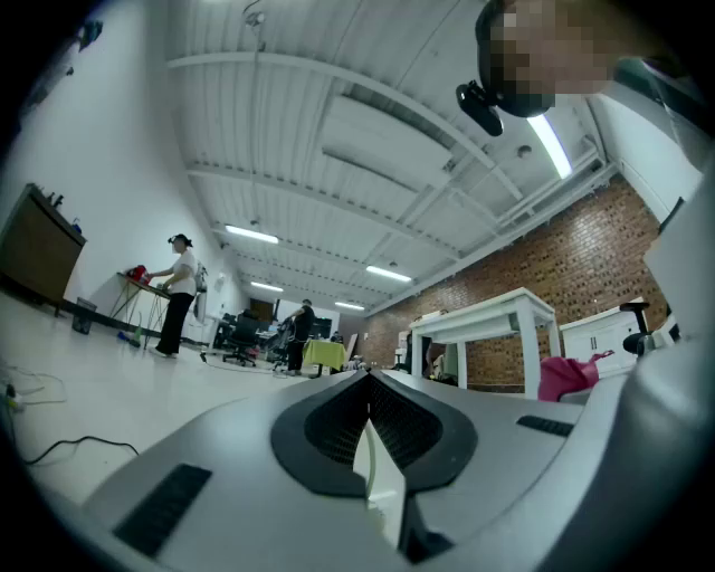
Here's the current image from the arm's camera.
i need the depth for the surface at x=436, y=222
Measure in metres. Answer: 2.92 metres
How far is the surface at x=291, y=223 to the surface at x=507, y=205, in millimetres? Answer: 4139 millimetres
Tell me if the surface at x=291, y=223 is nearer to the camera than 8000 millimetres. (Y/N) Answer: Y
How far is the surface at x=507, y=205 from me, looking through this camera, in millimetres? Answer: 2191 millimetres
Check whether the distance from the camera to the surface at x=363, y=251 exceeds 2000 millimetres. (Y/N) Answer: Y
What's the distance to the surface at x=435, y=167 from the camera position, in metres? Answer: 1.70 metres
